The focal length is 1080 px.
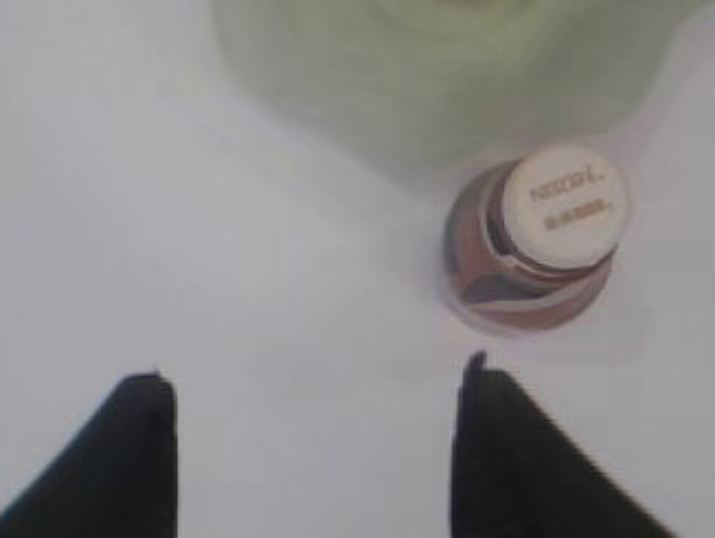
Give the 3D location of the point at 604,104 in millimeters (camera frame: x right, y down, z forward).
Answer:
(93, -62, 410)

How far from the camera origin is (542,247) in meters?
0.283

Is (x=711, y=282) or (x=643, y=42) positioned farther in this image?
(x=711, y=282)

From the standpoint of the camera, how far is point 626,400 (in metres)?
0.438

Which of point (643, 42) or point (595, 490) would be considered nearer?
point (595, 490)

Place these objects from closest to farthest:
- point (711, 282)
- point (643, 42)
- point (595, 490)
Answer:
point (595, 490) → point (643, 42) → point (711, 282)

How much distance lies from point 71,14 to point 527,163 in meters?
0.261

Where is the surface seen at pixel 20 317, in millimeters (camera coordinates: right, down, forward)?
(-141, 20, 450)

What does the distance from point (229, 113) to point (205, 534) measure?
0.172 meters

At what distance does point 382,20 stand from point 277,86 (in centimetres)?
5.3

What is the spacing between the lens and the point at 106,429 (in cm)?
10.3

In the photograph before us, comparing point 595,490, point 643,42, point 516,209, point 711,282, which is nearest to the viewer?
point 595,490

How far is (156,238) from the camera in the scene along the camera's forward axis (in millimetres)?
451

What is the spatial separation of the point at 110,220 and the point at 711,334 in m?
0.248

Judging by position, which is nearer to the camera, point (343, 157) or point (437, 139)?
point (437, 139)

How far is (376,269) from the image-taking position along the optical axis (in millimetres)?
446

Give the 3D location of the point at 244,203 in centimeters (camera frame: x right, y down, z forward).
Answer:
(-4.8, -2.8, 45.1)

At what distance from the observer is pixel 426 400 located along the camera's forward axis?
0.440 metres

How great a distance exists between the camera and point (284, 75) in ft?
1.397

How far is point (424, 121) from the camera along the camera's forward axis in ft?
1.404

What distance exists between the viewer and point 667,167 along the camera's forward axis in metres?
0.446

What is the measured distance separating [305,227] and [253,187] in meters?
0.028

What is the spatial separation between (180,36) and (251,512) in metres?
0.201
